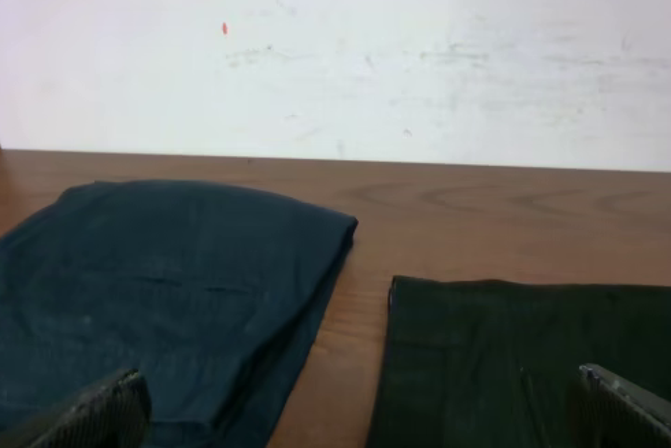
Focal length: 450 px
[request] Suppose the image is cut down the middle and the two halves trade places. Would the part of the navy garment located at 160,277 then sit in the right-hand half?
A: yes B: no
[reply] A
[request] If the dark cloth located at 492,340 were pushed sideways toward the image's nearest edge, would it go right or left?
A: right B: left
[reply] A
